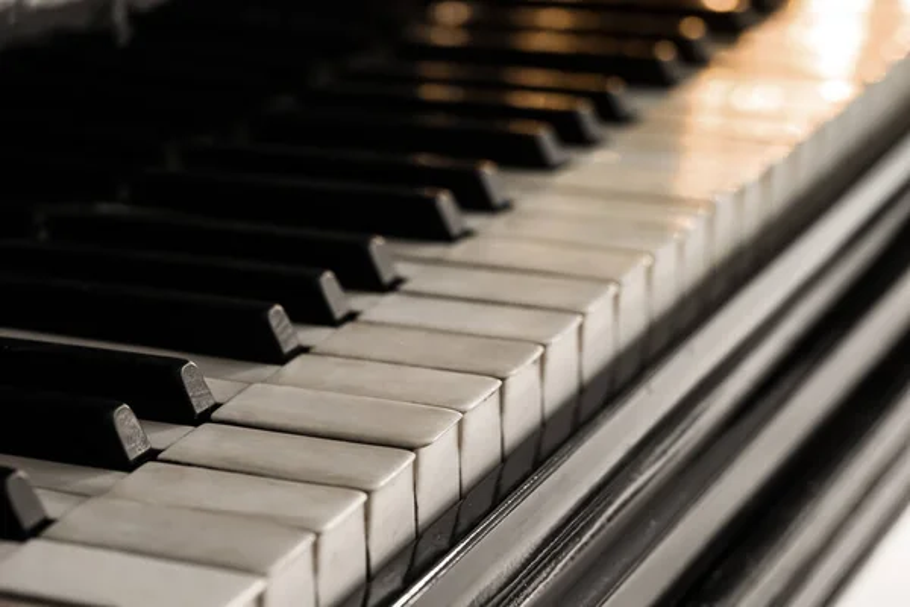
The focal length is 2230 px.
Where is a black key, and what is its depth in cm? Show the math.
Pixel: (232, 243)
Endpoints: (44, 219), (393, 264)
Size in pixels = sqrt((393 - 44)^2 + (264 - 219)^2) = 352 px
Physical size: about 6.7 cm
Distance from the camera = focal length * physical size / size in pixels = 2230 * 6.7 / 352 = 42.4 cm
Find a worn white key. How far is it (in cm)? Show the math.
Pixel: (557, 264)
Endpoints: (393, 243), (651, 292)
Size in pixels = sqrt((651 - 393)^2 + (292 - 243)^2) = 263 px
Physical size: about 5.0 cm
Distance from the camera = focal length * physical size / size in pixels = 2230 * 5.0 / 263 = 42.4 cm
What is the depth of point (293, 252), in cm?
42.0
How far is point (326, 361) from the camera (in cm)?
37.9
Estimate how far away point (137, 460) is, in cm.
34.5
